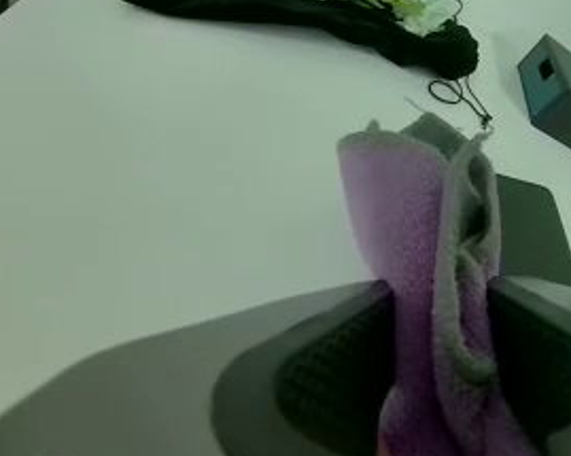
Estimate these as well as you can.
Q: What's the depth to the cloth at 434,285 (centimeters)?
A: The depth is 9.8 centimeters.
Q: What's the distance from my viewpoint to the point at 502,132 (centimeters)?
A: Roughly 25.8 centimeters from the viewpoint.
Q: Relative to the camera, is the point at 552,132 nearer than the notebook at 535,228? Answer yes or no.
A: No.
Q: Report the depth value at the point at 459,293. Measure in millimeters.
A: Somewhere near 96 millimeters.
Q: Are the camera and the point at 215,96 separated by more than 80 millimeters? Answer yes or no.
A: Yes.
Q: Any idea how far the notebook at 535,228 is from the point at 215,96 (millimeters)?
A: I get 244 millimeters.
